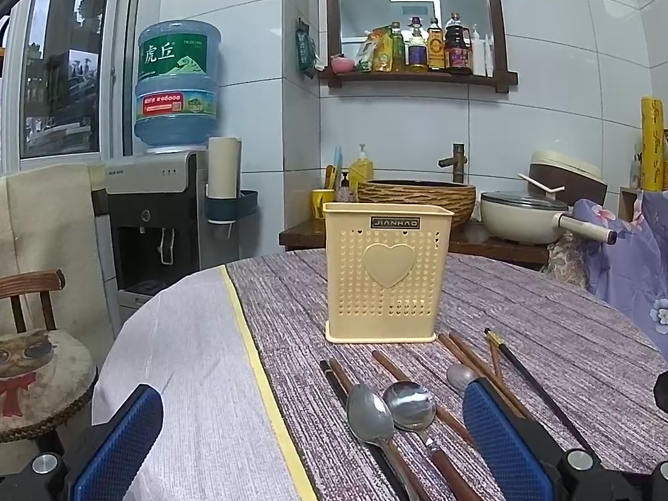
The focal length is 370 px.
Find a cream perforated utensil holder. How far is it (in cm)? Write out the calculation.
Location: (388, 272)
Endpoints: (327, 272), (442, 272)
Span in pixels = 442 - 327 = 115 px
True span ≈ 12.7 cm
Distance from the camera = focal length · true span / span in pixels = 370 · 12.7 / 115 = 40.9 cm
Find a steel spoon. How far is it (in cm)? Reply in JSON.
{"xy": [370, 420], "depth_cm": 26.0}
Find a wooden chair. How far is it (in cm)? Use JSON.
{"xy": [22, 356], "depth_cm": 53.3}
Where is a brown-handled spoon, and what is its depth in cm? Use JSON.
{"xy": [411, 408], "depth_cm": 27.7}
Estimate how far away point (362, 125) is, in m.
1.356
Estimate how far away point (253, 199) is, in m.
1.057
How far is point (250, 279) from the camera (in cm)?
62.2
